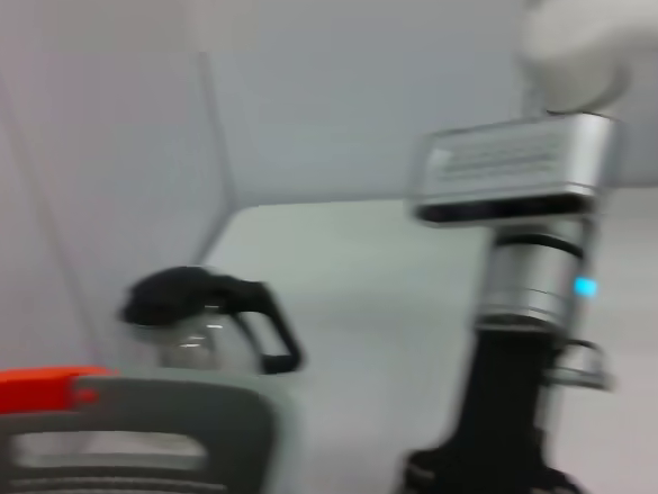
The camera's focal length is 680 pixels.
1. How do the surface at column 415, row 351 and the surface at column 593, row 484 compare, which is closer to the camera?
surface at column 593, row 484
2. Need the closer of the surface at column 253, row 466 and the surface at column 372, row 9 to the camera.
surface at column 253, row 466
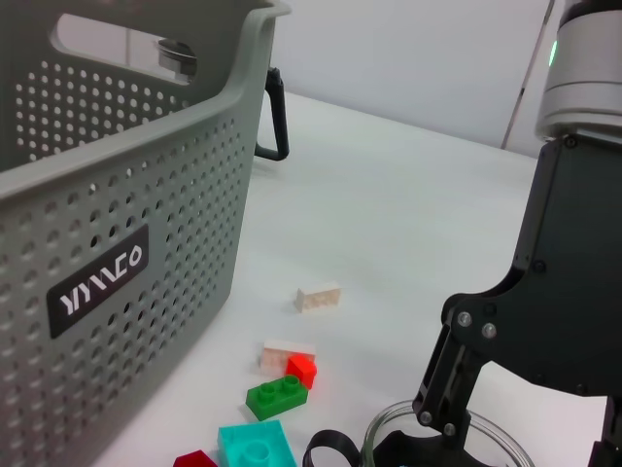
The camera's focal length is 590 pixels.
3. How do the surface at column 268, row 276 and the surface at column 185, row 186 compare, which is closer to the camera?
surface at column 185, row 186
4. Need the closer of the surface at column 204, row 123 and the surface at column 320, row 302 to the camera.
surface at column 204, row 123
